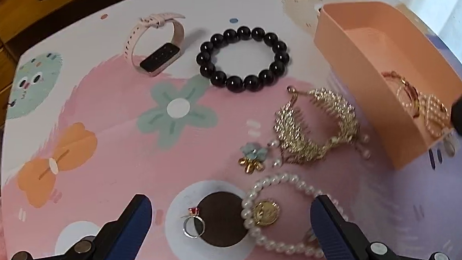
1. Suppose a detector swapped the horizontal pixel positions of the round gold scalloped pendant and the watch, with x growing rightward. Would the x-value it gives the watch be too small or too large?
too large
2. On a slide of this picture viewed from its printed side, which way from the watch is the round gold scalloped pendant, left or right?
right
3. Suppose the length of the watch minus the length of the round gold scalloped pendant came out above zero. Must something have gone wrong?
no
